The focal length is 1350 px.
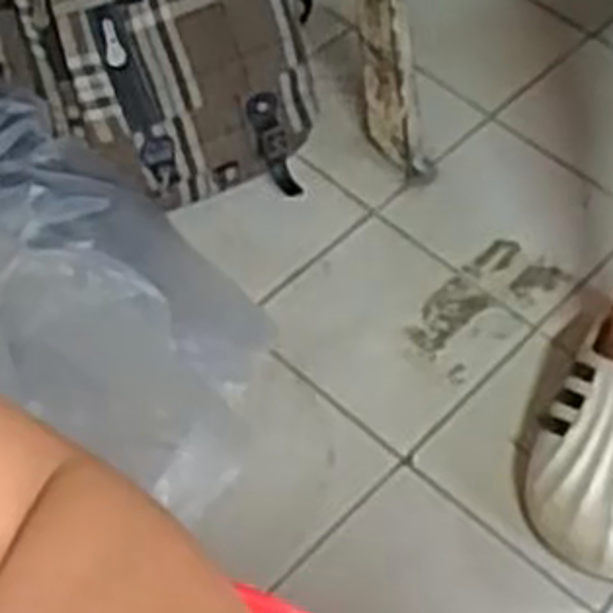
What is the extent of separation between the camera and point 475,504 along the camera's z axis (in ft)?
3.763

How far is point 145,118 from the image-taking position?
1184mm

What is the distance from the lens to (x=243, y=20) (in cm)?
119.9

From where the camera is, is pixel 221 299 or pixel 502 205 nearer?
pixel 221 299

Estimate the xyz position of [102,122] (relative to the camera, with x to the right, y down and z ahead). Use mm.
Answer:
(-178, -161, 1169)

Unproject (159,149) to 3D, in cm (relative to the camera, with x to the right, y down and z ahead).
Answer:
(-13.1, -14.0, 119.7)

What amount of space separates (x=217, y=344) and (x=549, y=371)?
308mm

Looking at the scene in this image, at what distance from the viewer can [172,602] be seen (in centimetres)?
36.8

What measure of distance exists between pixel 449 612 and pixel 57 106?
0.521 metres

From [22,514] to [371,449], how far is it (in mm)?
797

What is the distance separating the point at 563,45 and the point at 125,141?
0.540 m

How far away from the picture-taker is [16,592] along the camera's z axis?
1.200 ft

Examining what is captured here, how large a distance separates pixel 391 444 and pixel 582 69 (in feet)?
1.701

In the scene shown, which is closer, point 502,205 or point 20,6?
point 20,6

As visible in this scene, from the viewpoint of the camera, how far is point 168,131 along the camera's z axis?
3.935 ft

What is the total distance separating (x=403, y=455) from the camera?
45.82 inches

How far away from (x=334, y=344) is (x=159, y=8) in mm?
333

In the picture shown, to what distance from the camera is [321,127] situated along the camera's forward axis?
4.330 ft

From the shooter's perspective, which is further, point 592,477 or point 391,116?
point 391,116

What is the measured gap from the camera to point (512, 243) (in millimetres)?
1304

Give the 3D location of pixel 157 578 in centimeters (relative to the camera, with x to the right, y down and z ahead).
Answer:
(-4.0, 7.2, 37.1)
